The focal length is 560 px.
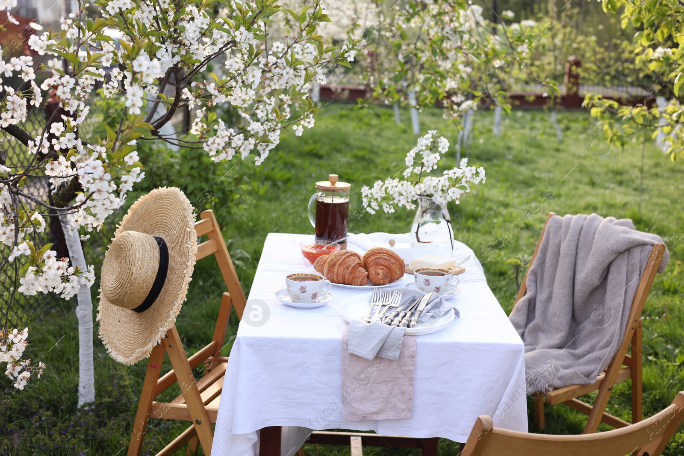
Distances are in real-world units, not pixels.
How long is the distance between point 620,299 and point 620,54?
8.62 m

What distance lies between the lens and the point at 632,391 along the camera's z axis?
2641mm

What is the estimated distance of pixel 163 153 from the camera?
4184 millimetres

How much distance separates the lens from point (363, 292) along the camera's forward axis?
196 centimetres

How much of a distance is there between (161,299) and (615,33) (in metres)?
15.0

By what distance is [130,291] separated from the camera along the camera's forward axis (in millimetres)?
1774

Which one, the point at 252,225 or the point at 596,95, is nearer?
the point at 596,95

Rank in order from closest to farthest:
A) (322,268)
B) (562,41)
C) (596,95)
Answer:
(322,268) → (596,95) → (562,41)

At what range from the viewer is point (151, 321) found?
6.14 feet

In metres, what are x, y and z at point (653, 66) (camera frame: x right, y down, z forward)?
(1.97, -1.02, 3.55)

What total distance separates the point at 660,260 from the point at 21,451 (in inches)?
112

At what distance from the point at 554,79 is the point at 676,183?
5.16 metres

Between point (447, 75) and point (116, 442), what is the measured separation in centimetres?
362

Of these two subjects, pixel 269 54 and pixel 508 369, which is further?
pixel 269 54

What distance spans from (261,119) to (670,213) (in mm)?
5421

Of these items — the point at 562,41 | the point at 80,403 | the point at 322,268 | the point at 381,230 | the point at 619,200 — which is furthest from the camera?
the point at 562,41

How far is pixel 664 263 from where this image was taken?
2.38m

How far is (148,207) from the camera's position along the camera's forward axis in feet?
6.99

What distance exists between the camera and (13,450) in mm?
2447

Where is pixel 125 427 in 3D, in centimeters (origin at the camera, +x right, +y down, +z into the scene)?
(-104, 96, 268)

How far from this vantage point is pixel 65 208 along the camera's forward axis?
154 centimetres

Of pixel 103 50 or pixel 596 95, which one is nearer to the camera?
pixel 103 50

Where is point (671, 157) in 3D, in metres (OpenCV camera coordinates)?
(2.15, -0.46, 3.66)
